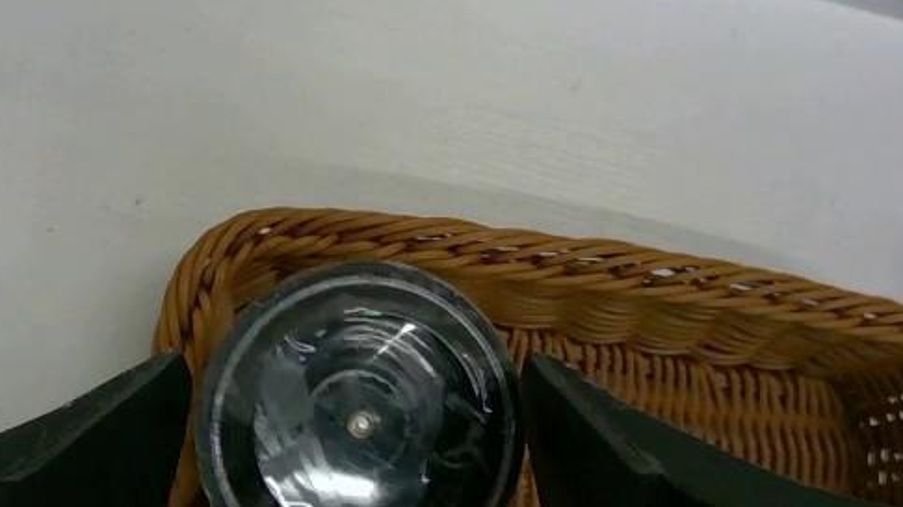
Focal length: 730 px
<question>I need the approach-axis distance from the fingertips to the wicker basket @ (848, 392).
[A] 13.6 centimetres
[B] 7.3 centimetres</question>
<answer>B</answer>
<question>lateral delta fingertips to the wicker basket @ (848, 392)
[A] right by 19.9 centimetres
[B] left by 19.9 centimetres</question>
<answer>A</answer>
